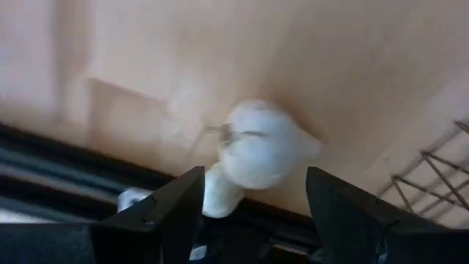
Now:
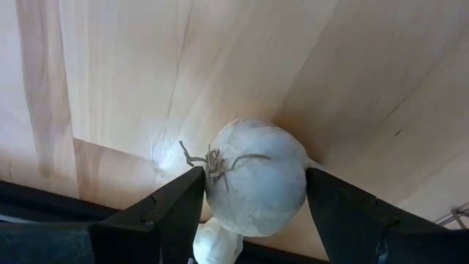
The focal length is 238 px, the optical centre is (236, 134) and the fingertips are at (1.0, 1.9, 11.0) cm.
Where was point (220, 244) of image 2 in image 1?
[222, 183]
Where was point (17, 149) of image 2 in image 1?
[35, 98]
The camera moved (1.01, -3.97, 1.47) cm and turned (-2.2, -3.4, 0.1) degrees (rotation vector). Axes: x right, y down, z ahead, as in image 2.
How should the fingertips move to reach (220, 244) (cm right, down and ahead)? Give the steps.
Match in image 1: (222, 183)
Lens distortion: small
With the camera's turn undone = (222, 183) rotated by (2.2, 3.4, -0.1) degrees = (236, 173)
Parallax in y = 173 - 244 = -71 px
Pixels from centre = 173 - 134 = 39 px
Depth = (focal length * move down - pixels from centre * move ahead) / parallax = (238 * (-3.97) - 39 * 1.47) / (-71) = (-944.86 - 57.33) / (-71) = -1002.19 / (-71) = 14.1 cm
Right of the camera = (x - centre x) * depth / focal length = (220 - 236) * 14.1 / 238 = -0.9 cm
Down from the camera = (y - centre y) * depth / focal length = (244 - 134) * 14.1 / 238 = 6.5 cm
Offset = (right, down, depth) - fingertips = (-0.9, 6.5, 14.1) - (1.0, 1.9, 11.0) = (-1.9, 4.6, 3.1) cm
Is that point where the fingertips would close? no
